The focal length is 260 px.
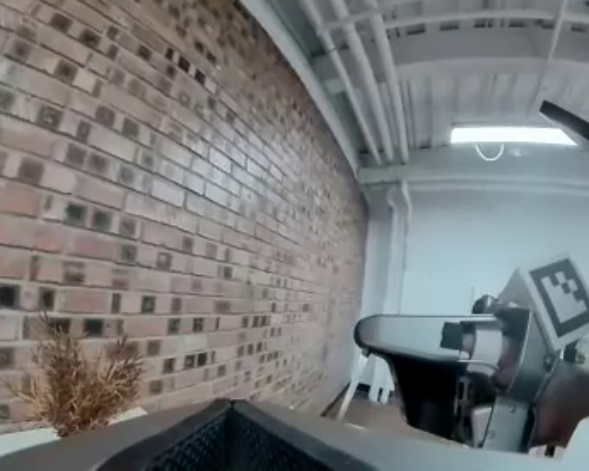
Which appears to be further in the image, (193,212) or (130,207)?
(193,212)

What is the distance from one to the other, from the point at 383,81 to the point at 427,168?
113.5cm

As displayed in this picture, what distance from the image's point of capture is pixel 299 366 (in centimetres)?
144.5

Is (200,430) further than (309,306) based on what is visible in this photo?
No

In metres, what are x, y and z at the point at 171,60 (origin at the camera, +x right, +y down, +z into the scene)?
(-0.324, -0.529, 0.642)

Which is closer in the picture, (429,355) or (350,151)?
(429,355)

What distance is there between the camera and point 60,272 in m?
0.366

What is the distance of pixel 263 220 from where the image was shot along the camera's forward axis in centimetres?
107.2

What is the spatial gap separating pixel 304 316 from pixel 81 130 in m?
1.385

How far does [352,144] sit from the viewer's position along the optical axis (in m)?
2.656

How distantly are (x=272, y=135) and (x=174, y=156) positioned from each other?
0.602m

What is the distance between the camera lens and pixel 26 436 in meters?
0.224

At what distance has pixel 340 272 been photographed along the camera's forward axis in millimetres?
2191

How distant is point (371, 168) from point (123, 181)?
8.645 ft

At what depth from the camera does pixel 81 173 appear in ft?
1.364

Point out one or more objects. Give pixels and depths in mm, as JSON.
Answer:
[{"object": "dried brown plant", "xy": [82, 381], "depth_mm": 241}]

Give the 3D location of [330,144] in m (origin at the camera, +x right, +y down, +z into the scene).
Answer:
(0.280, -0.685, 1.979)

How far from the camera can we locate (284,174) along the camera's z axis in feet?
4.119
